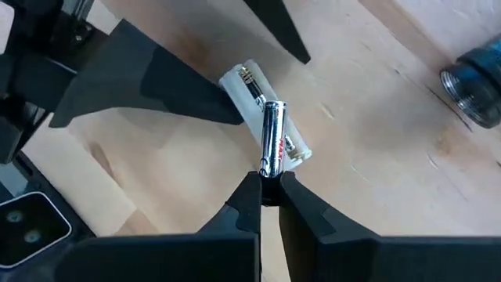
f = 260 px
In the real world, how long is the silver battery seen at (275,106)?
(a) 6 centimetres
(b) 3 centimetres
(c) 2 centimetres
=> b
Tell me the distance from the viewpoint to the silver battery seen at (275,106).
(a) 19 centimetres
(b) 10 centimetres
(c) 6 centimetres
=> b
